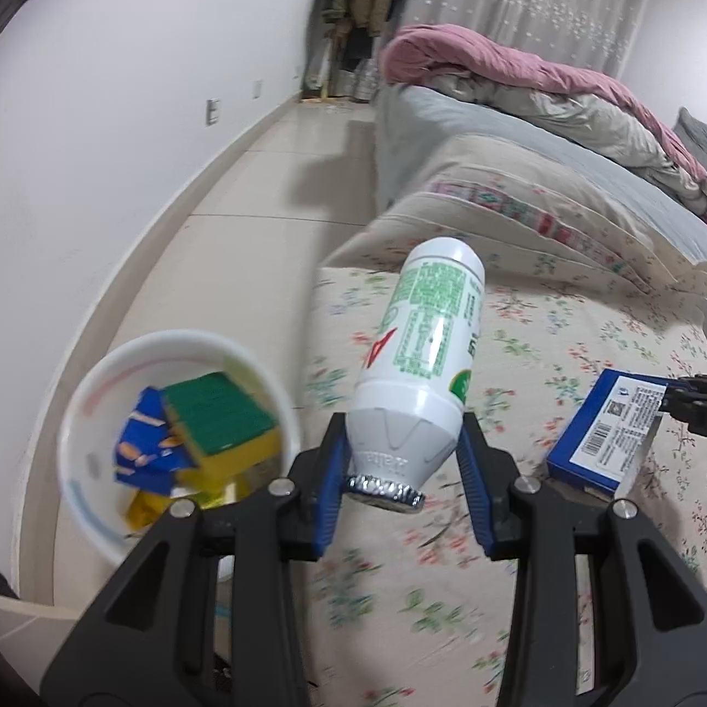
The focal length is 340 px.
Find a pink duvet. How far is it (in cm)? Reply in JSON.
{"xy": [526, 82], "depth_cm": 77.4}
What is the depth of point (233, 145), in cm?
102.9
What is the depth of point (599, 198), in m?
0.31
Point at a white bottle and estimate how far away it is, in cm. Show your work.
Location: (425, 367)
Edges: (367, 356), (467, 391)
Apparent size = √((467 - 367)² + (391 - 356)²) = 106 px
True size ≈ 3.6 cm
Distance from the camera = focal length × true size / apparent size = 340 × 3.6 / 106 = 11.5 cm
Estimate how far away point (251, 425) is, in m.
0.20
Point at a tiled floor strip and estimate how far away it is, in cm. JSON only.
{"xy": [224, 213], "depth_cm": 85.1}
